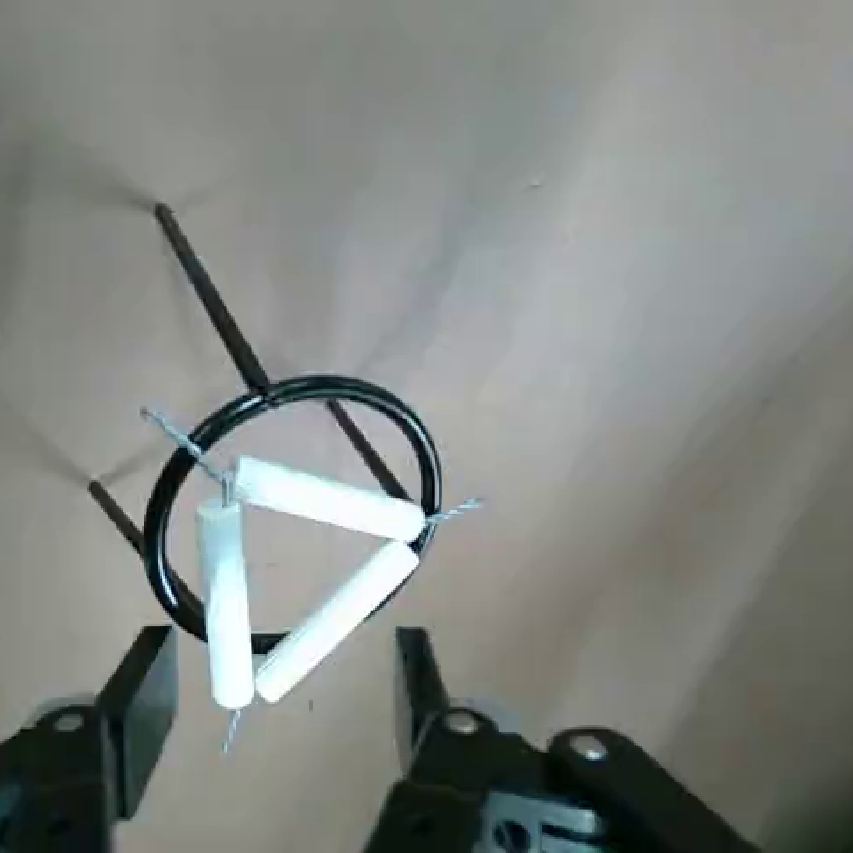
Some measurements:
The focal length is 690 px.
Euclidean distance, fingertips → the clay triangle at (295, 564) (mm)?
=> 191 millimetres
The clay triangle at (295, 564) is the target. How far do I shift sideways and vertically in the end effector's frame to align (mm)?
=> left 9 millimetres, down 37 millimetres
